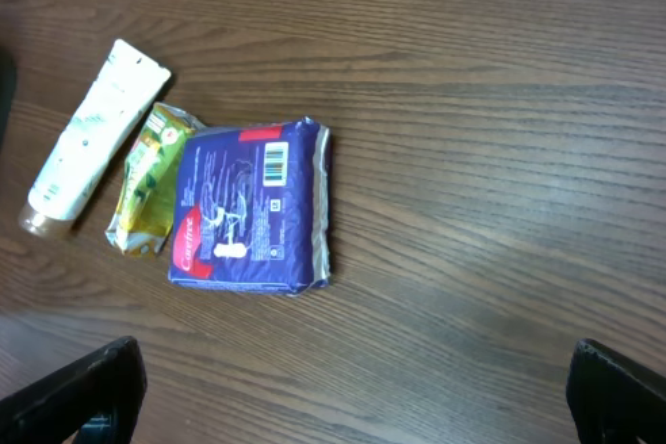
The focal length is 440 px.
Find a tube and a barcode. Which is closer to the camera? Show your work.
Tube: at (133, 76), depth ≈ 42.7 cm
Barcode: at (278, 148), depth ≈ 32.2 cm
Comparison: 32.2 < 42.7
Closer to the camera: barcode
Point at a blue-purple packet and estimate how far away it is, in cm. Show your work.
Pixel: (251, 205)
Edges: (249, 129), (249, 291)
Apparent size = 291 - 129 = 162 px
True size ≈ 12.2 cm
Distance from the camera = focal length · true size / apparent size = 440 · 12.2 / 162 = 33.1 cm
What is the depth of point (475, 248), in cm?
32.1
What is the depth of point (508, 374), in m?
0.307
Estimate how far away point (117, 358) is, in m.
0.085
